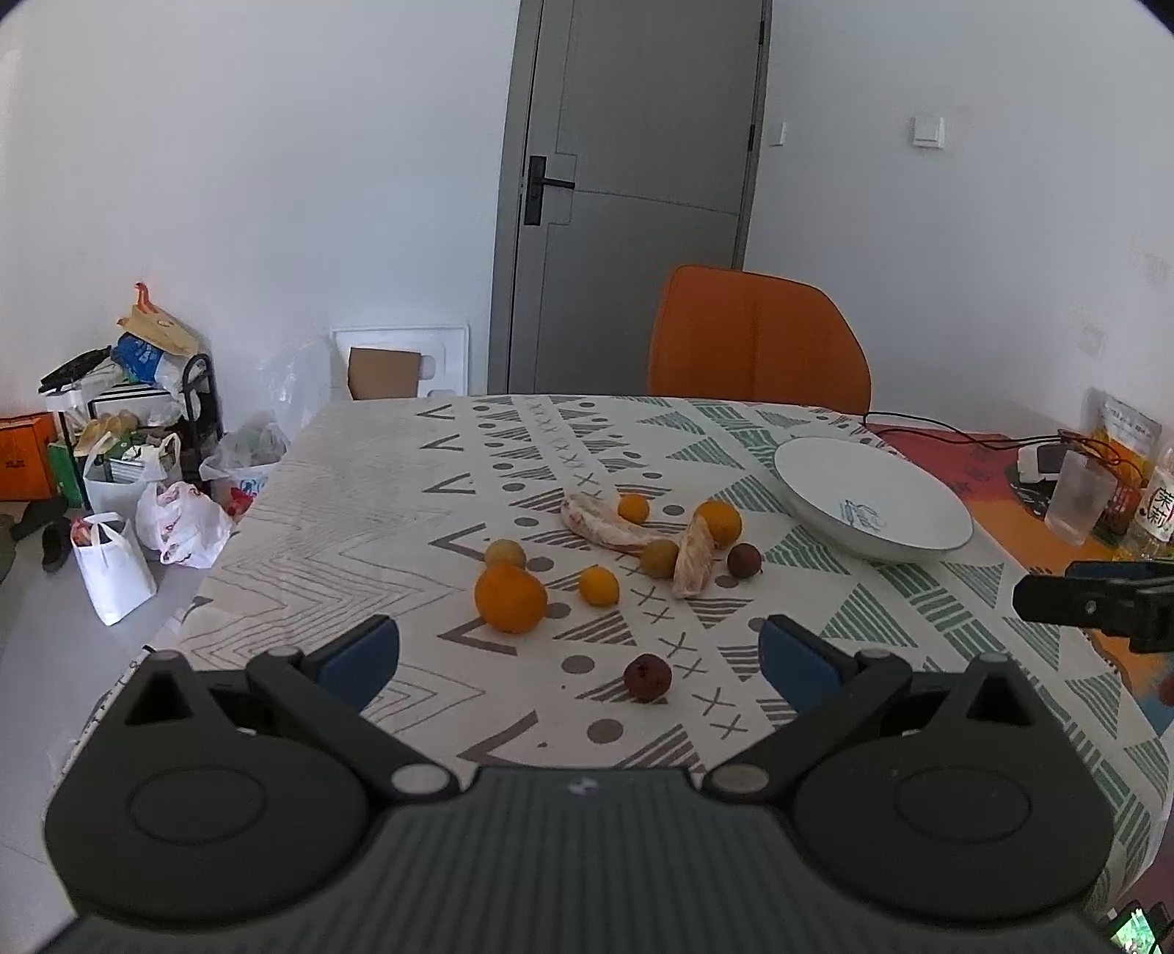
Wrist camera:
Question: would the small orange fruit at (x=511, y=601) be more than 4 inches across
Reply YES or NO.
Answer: NO

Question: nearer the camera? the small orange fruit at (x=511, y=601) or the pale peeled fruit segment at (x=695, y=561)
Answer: The small orange fruit

